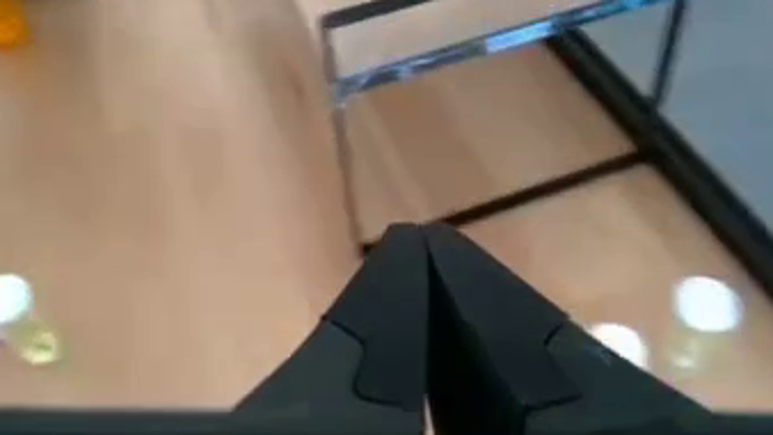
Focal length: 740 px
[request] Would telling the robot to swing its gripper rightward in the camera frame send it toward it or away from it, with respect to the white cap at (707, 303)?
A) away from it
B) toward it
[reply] B
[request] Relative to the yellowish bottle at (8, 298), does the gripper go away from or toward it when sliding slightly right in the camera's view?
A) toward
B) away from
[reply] B
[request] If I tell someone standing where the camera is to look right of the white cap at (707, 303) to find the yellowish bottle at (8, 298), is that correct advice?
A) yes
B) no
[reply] B
